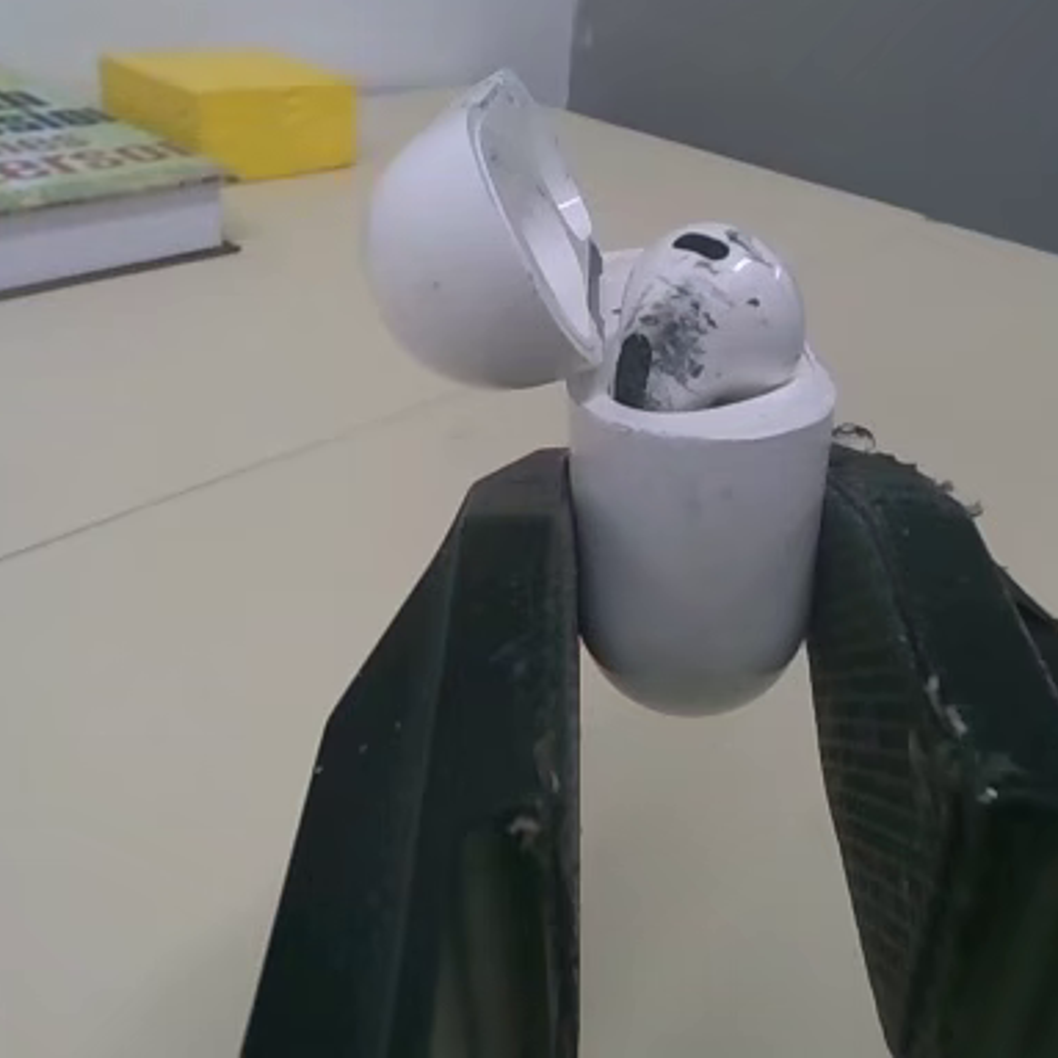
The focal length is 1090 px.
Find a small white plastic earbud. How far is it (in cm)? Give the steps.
Location: (714, 332)
Edges: (620, 317), (802, 317)
Size in pixels = 802 - 620 = 182 px
Actual size ≈ 1.3 cm
Distance = focal length · actual size / size in pixels = 1090 · 1.3 / 182 = 7.8 cm
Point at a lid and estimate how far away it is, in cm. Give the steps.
Location: (479, 230)
Edges: (424, 131), (540, 382)
Size in pixels = √((540 - 424)² + (382 - 131)²) = 277 px
Actual size ≈ 1.9 cm
Distance = focal length · actual size / size in pixels = 1090 · 1.9 / 277 = 7.5 cm
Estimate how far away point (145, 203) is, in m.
0.451
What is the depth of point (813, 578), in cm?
8.4
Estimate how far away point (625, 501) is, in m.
0.078
